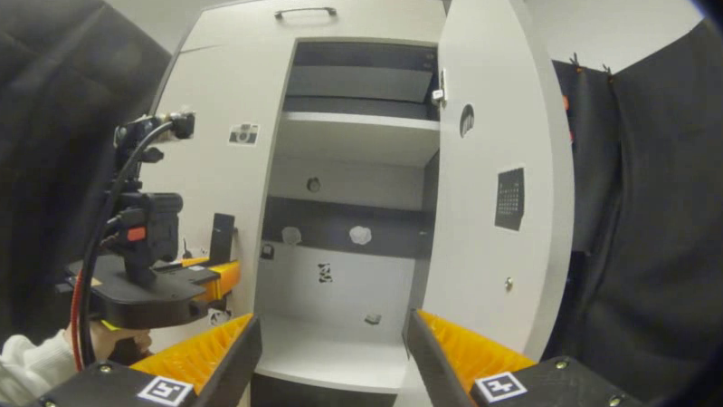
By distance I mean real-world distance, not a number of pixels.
Distance (pixel (316,295), pixel (424,163)) ... 0.401 meters.
pixel (486,118) → pixel (562,230) length ... 0.115 meters.
pixel (486,118) z distance from camera ... 0.182 meters.
3D dist pixel (371,302) to pixel (136,93) ... 1.010 meters.
camera-nearest of pixel (562,230) and pixel (371,302) ... Pixel (562,230).
distance camera to pixel (316,295) ... 0.622 meters.
depth at pixel (425,91) ... 0.520 meters.
depth order pixel (136,93) vs pixel (424,163) - farther ... Pixel (136,93).
